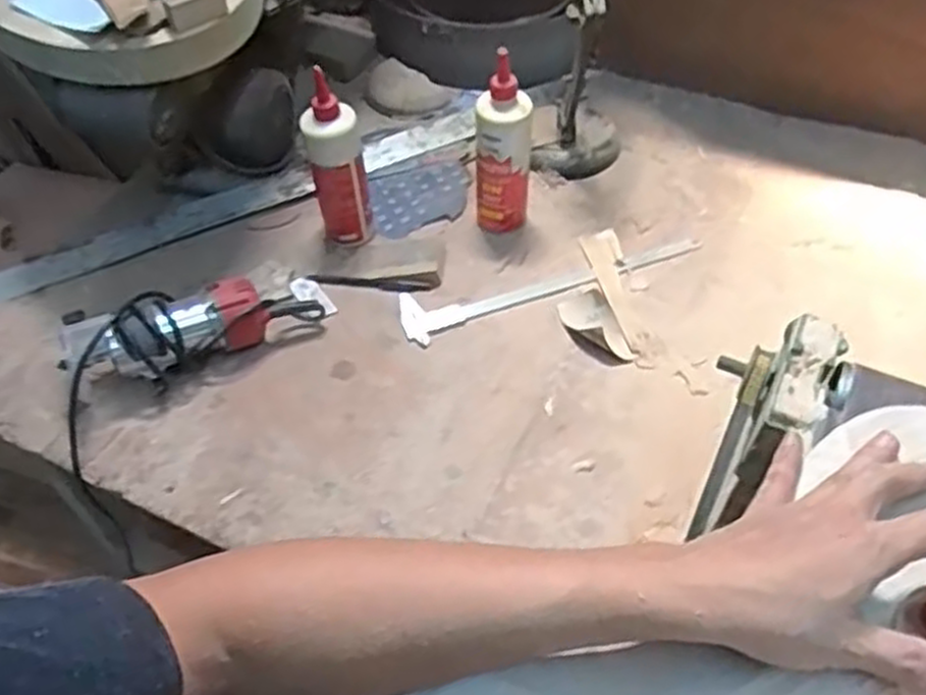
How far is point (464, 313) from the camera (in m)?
0.988
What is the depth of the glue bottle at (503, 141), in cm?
96.9
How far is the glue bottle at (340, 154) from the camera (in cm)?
96.7
